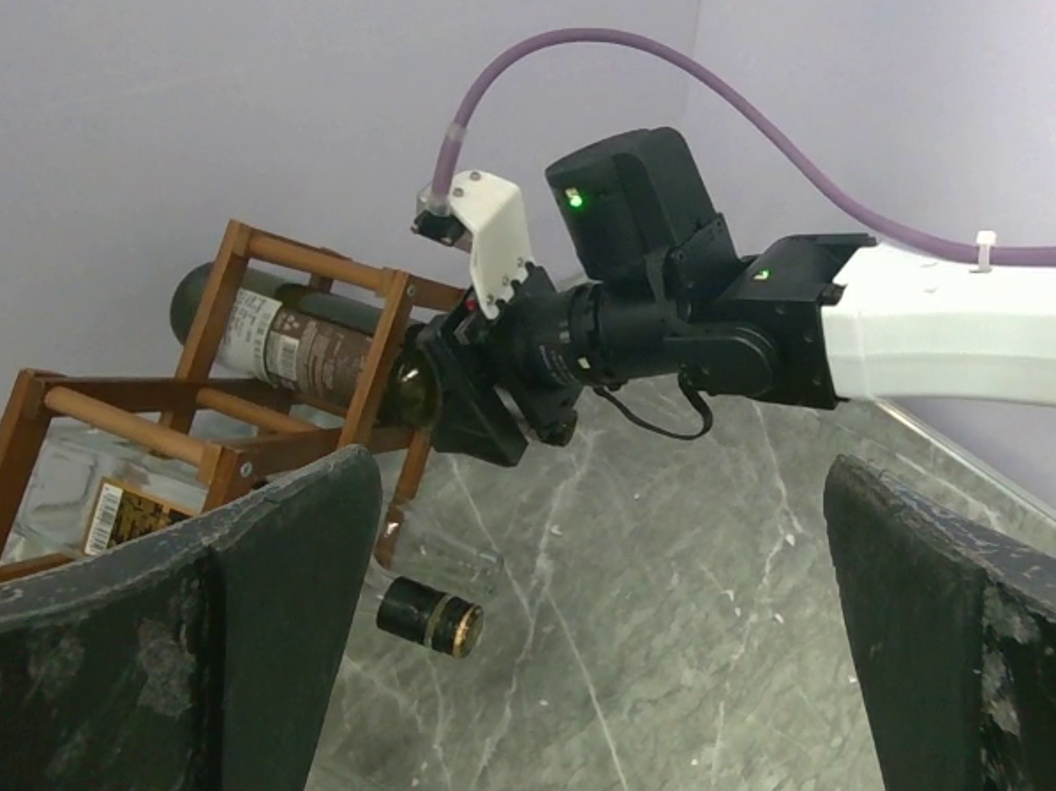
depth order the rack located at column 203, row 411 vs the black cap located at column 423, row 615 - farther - the rack
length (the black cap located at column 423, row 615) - 5cm
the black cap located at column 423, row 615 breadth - 3cm
